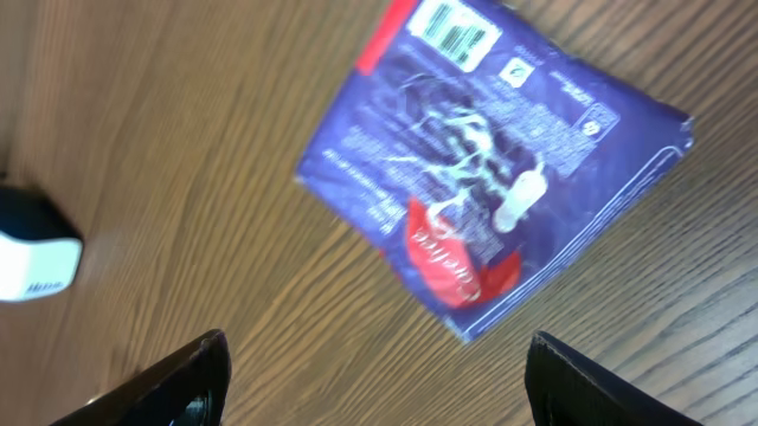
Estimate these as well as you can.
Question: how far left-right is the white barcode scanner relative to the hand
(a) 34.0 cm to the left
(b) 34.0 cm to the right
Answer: (a)

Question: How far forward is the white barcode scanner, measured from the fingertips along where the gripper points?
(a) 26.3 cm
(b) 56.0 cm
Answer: (a)

